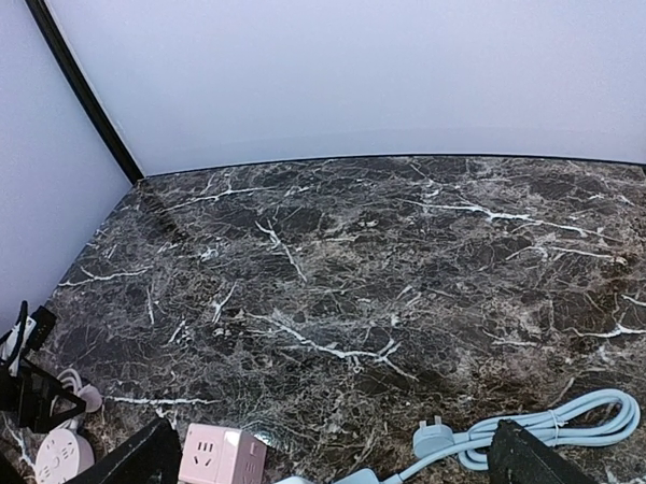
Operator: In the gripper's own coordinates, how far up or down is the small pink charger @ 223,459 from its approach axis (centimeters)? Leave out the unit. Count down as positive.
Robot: 19.3
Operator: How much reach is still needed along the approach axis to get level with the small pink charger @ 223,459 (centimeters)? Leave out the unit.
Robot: 11.6
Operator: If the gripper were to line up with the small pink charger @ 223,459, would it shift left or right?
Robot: left
